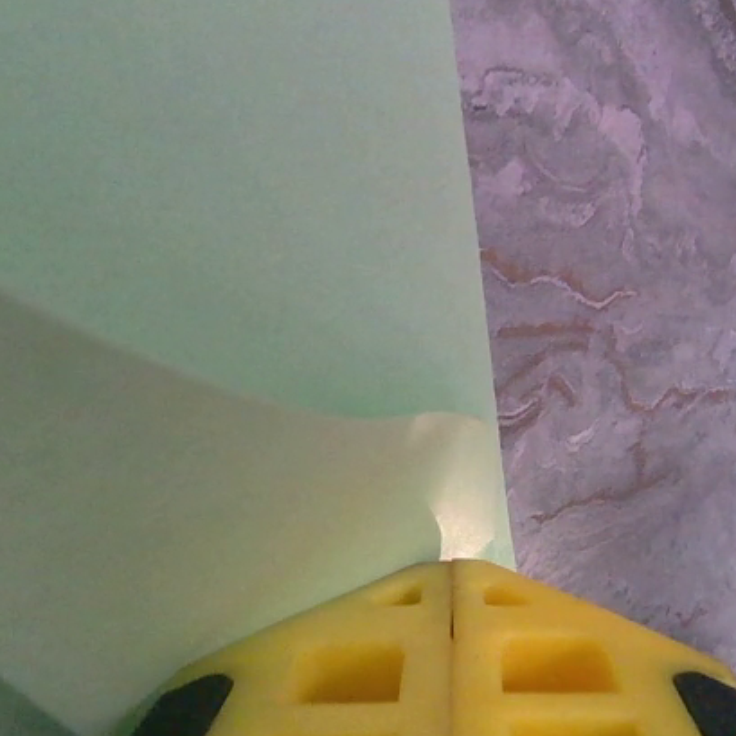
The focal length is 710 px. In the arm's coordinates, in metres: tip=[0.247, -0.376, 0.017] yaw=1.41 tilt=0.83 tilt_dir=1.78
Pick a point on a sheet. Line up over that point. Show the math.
Sheet: pixel (177, 173)
Going straight down, the gripper lands at: (447, 601)
Gap right in the picture ≈ -0.034 m
Gap up in the picture ≈ 0.053 m
Picture right, in the arm's axes = (cos(yaw), sin(yaw)) = (cos(1.41), sin(1.41)) = (0.160, 0.987)
Picture up, in the arm's axes = (-sin(yaw), cos(yaw)) = (-0.987, 0.160)
Move = gap right * picture right + gap up * picture up = -0.034 * (0.160, 0.987) + 0.053 * (-0.987, 0.160) = (-0.058, -0.025) m
New position = tip + move = (0.247, -0.376) + (-0.058, -0.025) = (0.189, -0.401) m
Distance to move = sqrt((-0.058)^2 + (-0.025)^2) = 0.063 m
Lined up before moving (within 0.02 m)? 0.063 >= 0.02, so no
